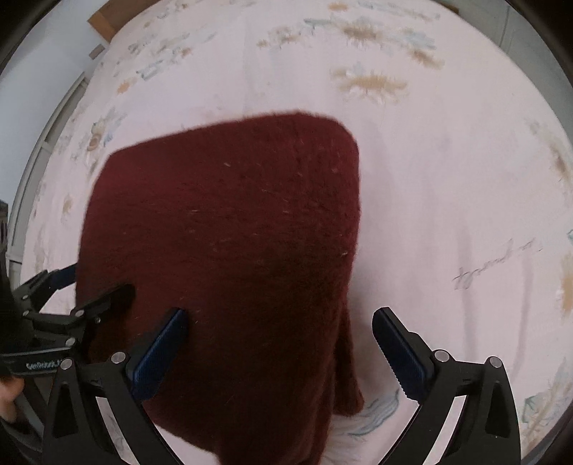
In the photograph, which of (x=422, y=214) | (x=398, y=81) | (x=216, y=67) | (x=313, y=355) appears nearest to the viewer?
(x=313, y=355)

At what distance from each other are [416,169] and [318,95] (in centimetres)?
12.4

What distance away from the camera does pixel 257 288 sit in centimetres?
11.3

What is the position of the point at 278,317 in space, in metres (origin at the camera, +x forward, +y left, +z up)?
(0.108, 0.002, -0.037)

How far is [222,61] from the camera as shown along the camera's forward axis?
25.4cm

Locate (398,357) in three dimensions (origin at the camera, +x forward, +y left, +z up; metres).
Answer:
(0.081, -0.052, -0.051)

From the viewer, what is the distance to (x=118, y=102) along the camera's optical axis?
33.6cm

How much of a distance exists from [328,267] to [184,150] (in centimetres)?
13.7

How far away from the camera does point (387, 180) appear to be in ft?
0.517

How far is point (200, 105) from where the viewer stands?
0.760 ft

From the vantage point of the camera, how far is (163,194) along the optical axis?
0.142 m

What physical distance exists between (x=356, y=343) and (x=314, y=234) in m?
0.089

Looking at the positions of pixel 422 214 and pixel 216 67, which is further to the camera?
pixel 216 67

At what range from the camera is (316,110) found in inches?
7.32

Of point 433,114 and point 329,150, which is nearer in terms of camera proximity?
point 329,150

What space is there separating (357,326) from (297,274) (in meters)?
0.070

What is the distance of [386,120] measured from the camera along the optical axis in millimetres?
166

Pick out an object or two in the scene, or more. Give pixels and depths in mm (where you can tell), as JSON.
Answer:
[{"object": "brown board", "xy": [107, 18]}, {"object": "garment", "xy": [222, 250], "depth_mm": 122}]
